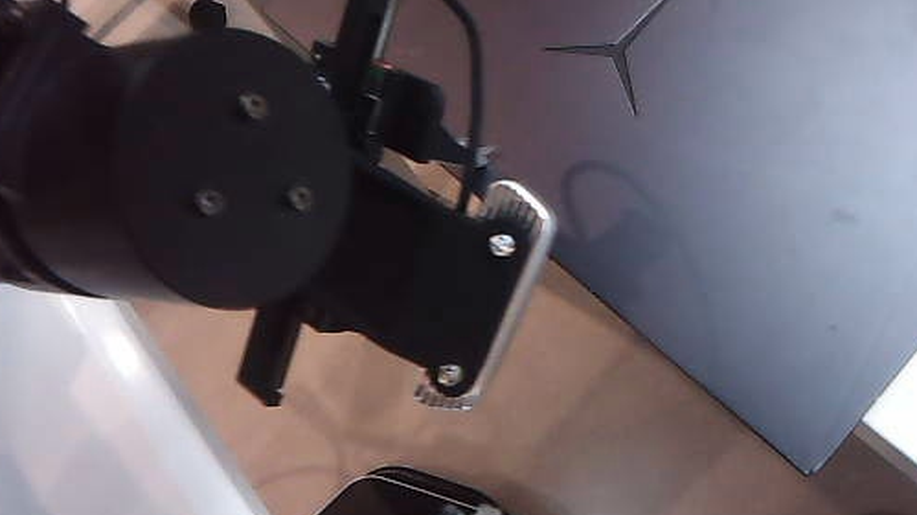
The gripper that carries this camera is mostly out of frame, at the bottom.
With the gripper as reference, the lid located at x=809, y=98 sits to the right.
From the end effector fingertips to the small angular Y-shaped emblem located at x=622, y=48 it is 31.5 cm.
Projected onto the approach axis, the distance from the fingertips to the lid located at x=809, y=98 comes to 26.6 cm.
